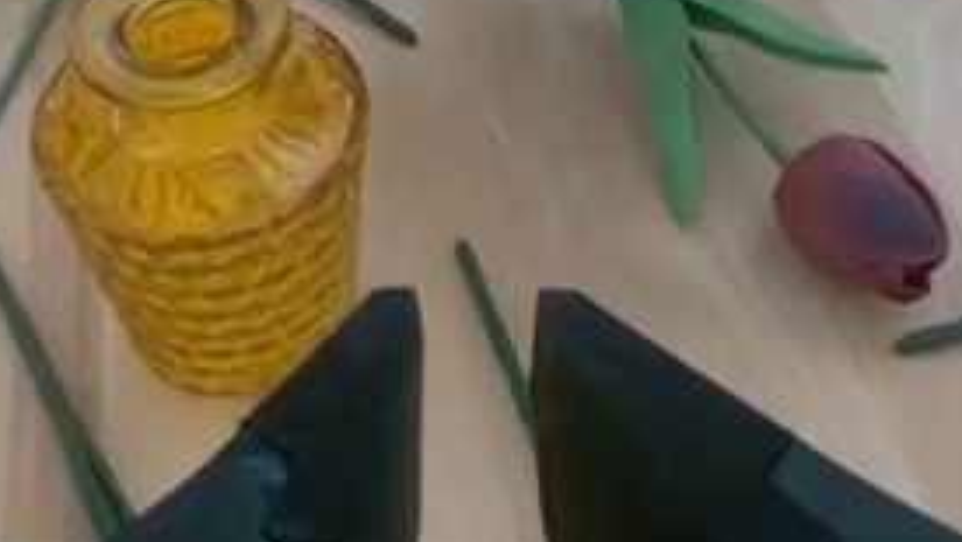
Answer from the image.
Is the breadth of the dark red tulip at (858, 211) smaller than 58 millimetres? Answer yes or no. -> yes
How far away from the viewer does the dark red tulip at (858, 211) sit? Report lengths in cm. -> 28.4 centimetres
